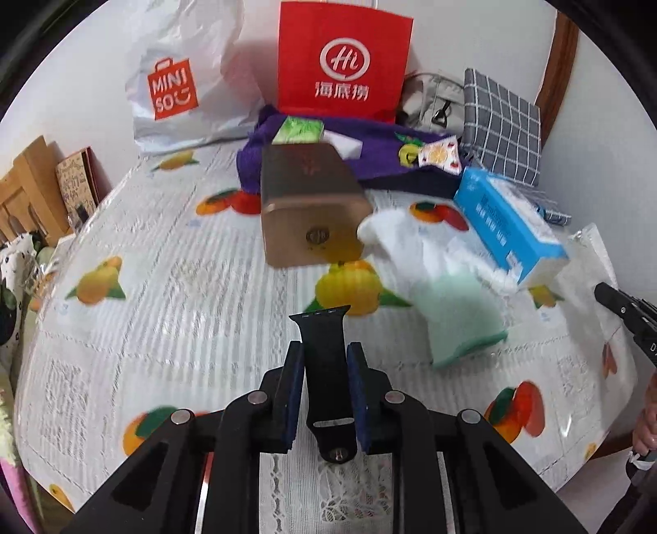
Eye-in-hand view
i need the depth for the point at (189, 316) Somewhere near 17.0 centimeters.
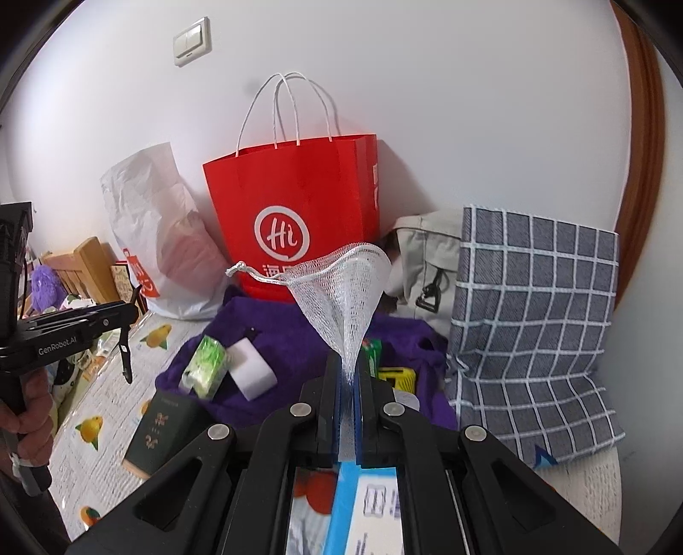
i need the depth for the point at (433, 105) Somewhere near 29.2 centimeters.
